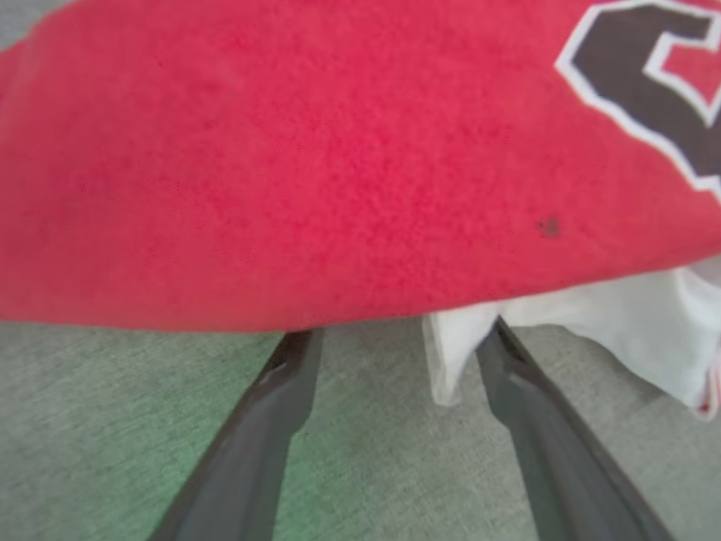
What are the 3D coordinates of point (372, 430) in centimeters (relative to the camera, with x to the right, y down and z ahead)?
(0.3, 4.8, 11.2)

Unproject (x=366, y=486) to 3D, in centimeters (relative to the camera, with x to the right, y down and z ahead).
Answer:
(0.2, 6.3, 10.9)

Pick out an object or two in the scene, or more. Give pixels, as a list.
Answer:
- white sleeve [596,330]

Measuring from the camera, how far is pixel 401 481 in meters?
0.11

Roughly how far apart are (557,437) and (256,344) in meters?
0.08

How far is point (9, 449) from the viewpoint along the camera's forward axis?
102 mm

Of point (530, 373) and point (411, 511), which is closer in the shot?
point (530, 373)

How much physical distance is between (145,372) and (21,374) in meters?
0.03

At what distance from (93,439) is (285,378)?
0.07 meters

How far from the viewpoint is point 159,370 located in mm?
109

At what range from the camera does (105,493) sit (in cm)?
10.3

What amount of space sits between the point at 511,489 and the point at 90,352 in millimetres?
131

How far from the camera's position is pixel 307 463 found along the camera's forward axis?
0.11 meters

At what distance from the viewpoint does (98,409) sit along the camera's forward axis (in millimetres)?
106

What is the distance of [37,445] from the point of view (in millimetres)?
103

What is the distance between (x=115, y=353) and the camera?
0.11m

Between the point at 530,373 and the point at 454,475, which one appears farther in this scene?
the point at 454,475
